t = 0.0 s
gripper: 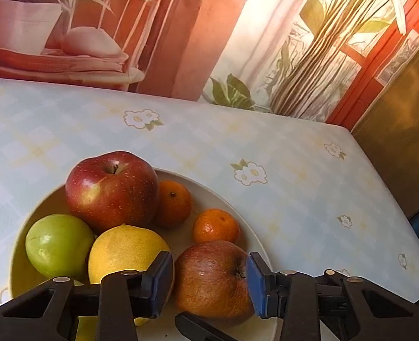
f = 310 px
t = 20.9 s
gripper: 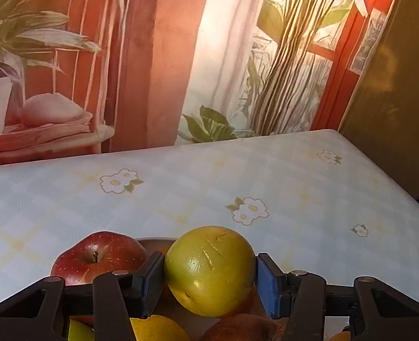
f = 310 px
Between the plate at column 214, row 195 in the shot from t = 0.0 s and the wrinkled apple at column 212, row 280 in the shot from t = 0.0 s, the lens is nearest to the wrinkled apple.
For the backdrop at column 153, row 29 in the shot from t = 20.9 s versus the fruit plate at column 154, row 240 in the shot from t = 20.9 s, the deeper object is the backdrop.
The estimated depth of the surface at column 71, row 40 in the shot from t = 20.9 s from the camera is 12.2 inches.
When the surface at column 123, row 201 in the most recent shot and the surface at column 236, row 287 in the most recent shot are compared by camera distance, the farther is the surface at column 123, row 201 in the most recent shot.
